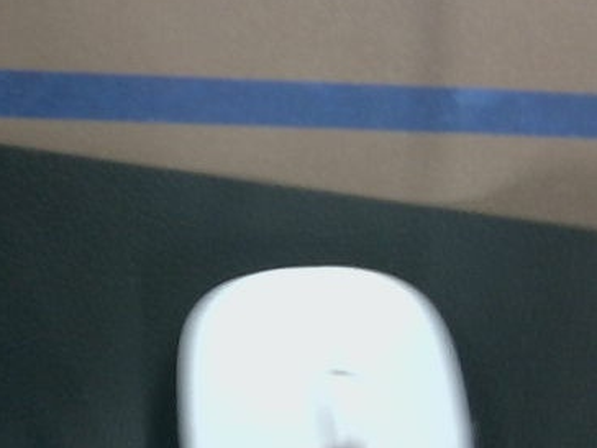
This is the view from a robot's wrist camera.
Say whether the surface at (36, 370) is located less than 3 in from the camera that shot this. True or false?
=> False
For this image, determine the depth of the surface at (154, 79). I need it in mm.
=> 164 mm, roughly.
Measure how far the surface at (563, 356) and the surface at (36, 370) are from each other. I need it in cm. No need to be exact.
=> Somewhere around 11 cm.
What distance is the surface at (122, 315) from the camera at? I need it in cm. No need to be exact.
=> Estimated at 16 cm.
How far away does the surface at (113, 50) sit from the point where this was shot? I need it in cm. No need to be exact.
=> The depth is 16 cm.
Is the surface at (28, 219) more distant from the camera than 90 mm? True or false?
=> True
